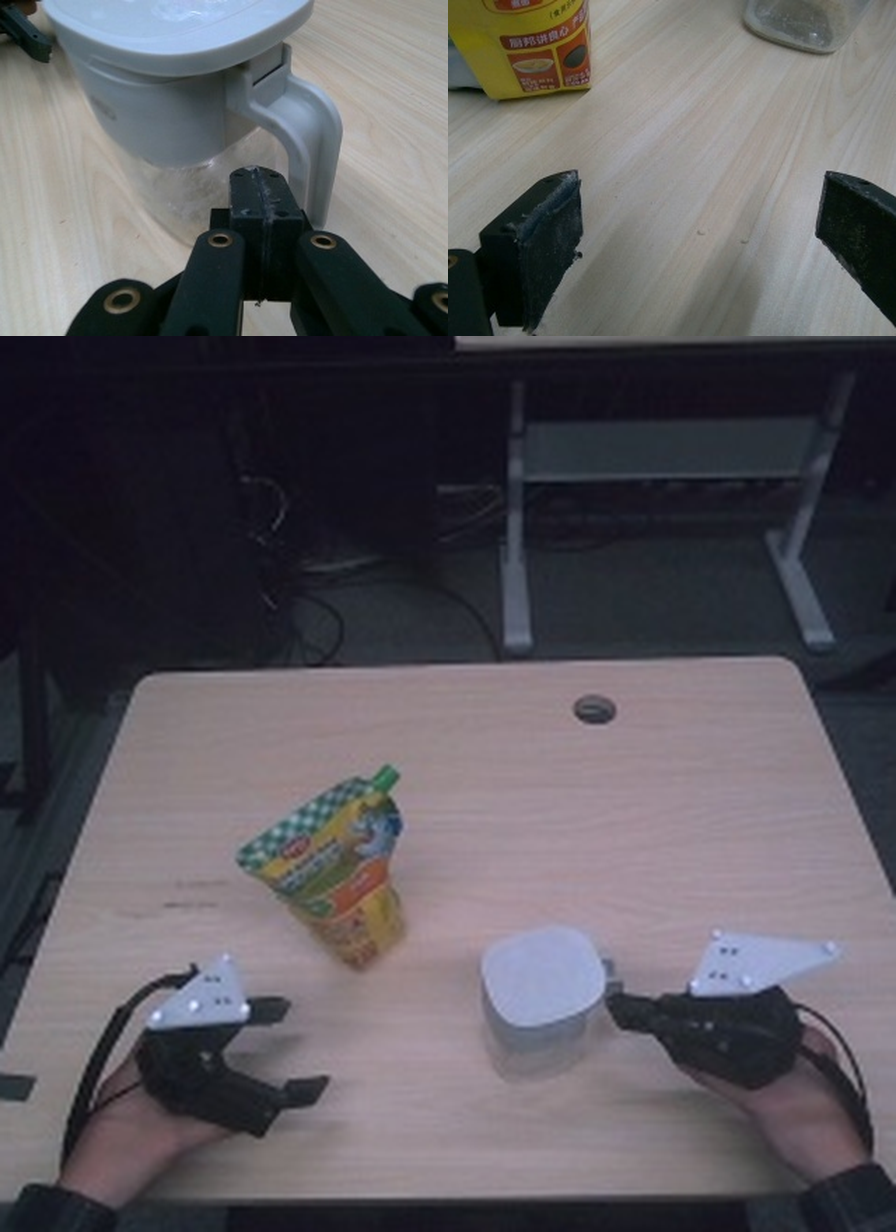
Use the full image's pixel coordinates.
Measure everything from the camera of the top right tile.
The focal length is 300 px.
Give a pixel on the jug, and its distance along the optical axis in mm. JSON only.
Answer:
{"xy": [804, 21], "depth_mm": 207}

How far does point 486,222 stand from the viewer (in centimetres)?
11.9

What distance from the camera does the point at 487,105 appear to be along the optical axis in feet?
0.48

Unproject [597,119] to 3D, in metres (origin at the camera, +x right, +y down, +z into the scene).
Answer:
(-0.037, -0.024, 0.151)

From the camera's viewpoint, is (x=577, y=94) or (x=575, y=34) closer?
(x=575, y=34)

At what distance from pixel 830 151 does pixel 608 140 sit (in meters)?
0.11

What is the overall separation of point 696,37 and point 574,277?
0.526 ft

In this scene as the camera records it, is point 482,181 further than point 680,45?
No

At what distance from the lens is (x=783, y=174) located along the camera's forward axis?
0.481 feet

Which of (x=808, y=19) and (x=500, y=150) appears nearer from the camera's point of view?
(x=500, y=150)

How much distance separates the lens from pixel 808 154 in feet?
0.51

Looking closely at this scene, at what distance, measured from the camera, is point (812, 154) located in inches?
6.10

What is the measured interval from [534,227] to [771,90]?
15.4 cm

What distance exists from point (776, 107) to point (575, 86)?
0.11 metres

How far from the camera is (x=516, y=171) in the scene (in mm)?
131

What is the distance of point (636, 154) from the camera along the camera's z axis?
0.469 ft

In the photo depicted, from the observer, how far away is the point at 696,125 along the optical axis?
0.515ft

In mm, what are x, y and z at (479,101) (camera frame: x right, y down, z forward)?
(-94, -33, 149)

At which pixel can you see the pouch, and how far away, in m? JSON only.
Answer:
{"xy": [508, 42], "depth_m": 0.111}
